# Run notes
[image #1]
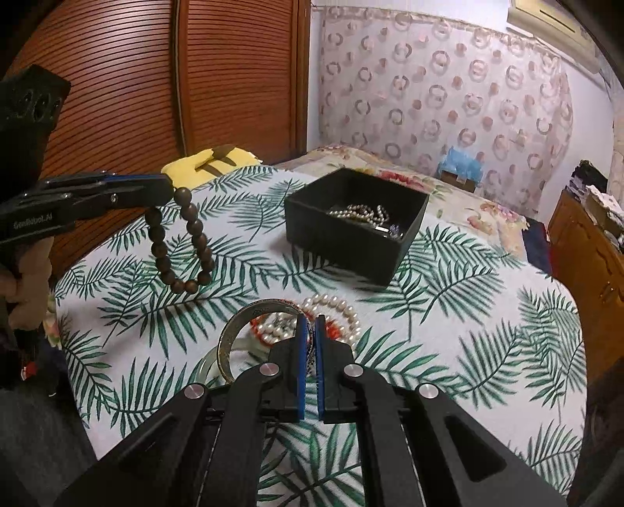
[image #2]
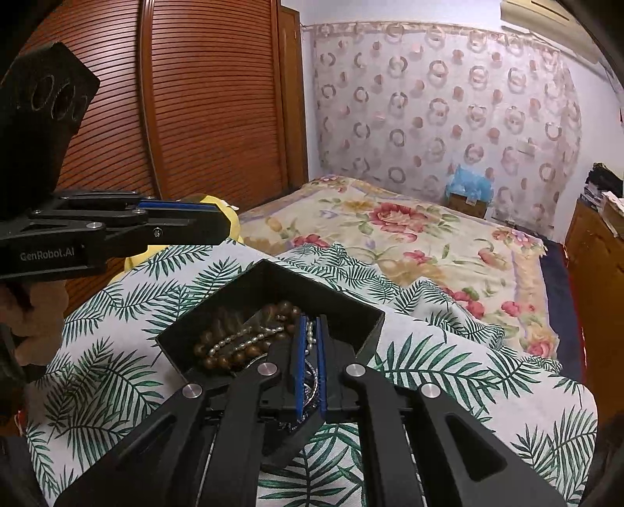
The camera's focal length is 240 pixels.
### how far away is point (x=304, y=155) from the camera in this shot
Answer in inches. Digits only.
83

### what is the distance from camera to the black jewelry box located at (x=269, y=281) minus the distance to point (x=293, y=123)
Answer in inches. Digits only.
-41

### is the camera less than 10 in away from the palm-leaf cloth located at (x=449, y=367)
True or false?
true

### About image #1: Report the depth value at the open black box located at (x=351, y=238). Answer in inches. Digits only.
9

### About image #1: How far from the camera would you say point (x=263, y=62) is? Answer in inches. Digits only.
33

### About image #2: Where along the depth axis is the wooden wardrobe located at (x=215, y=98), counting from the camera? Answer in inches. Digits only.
30

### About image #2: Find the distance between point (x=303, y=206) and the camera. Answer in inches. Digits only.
42

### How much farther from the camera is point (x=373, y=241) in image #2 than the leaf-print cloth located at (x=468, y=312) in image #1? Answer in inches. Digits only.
27

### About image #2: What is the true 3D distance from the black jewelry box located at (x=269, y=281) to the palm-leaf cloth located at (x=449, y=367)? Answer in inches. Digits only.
7

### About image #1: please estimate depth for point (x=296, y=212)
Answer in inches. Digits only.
10

